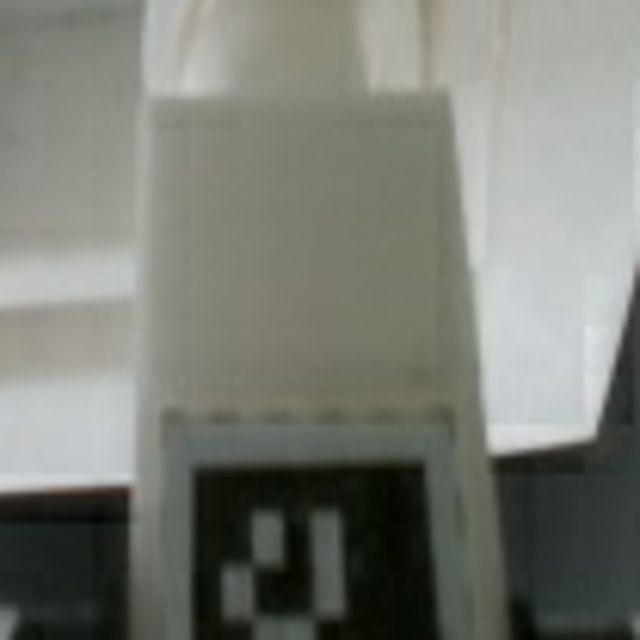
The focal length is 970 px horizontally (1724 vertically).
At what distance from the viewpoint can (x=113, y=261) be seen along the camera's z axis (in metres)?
0.136

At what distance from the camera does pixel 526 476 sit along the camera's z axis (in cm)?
23.2

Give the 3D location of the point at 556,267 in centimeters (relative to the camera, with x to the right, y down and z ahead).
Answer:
(3.2, -0.4, 13.6)

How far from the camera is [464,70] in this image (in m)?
0.116

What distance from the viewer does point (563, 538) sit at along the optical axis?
0.247 meters

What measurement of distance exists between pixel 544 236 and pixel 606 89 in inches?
0.68

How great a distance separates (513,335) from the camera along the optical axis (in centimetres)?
14.4

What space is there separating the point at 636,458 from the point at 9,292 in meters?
0.147

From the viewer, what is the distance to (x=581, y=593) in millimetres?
264

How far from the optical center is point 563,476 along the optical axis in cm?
23.2

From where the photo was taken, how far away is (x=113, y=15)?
0.483 feet

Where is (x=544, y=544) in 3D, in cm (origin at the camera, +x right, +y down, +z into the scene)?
(5.5, 3.1, 24.9)

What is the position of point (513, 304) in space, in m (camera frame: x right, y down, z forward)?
(0.027, -0.001, 0.140)

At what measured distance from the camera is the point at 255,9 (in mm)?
103
